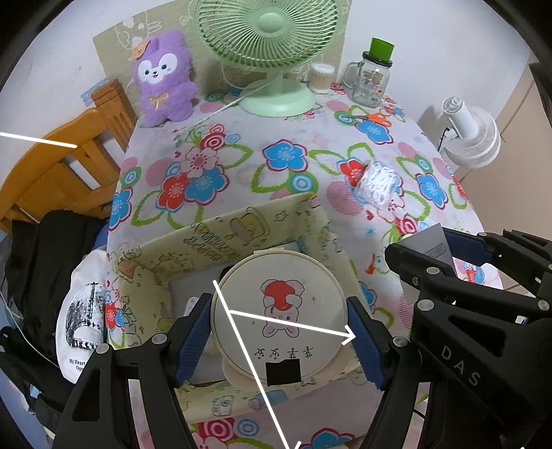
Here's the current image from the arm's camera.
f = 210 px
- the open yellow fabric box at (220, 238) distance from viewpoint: 20cm
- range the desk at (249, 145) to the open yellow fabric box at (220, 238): 22cm
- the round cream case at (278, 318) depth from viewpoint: 10cm
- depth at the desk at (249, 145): 34cm
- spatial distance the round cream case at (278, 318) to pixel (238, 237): 11cm
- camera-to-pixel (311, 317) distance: 10cm
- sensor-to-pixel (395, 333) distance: 23cm
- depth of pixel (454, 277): 8cm
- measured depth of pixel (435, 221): 29cm
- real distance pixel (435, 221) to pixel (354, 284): 26cm
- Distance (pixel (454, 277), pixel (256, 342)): 11cm
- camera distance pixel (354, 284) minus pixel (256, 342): 6cm
